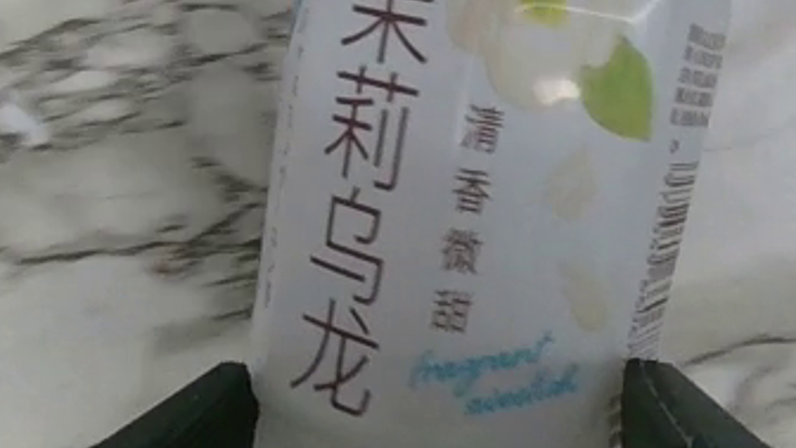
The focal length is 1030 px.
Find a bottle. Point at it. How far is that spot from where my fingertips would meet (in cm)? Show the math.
Where the fingertips would meet: pixel (435, 383), depth ≈ 14.9 cm
Bottle: pixel (508, 41), depth ≈ 12.3 cm
Forward = object depth − fingertip depth = 12.3 − 14.9 = -2.6 cm
Right of the fingertips ≈ 1.0 cm
Down from the fingertips ≈ -4.4 cm
Distance = √(forward² + right² + down²) = √((-2.6)² + 1.0² + (-4.4)²) = 5.2 cm
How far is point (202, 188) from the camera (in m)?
0.178
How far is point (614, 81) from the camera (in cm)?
12.8
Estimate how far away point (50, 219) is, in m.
0.173
